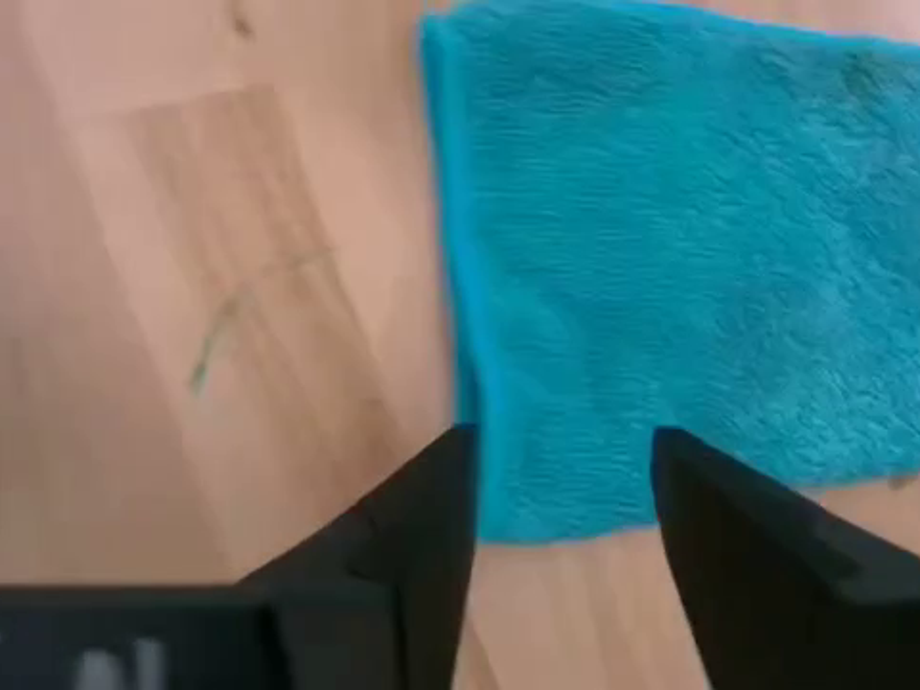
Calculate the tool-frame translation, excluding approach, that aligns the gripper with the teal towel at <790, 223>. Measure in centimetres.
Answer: 7.6 cm right, then 2.2 cm up
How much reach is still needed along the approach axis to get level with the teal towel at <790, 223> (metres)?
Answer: Approximately 0.108 m
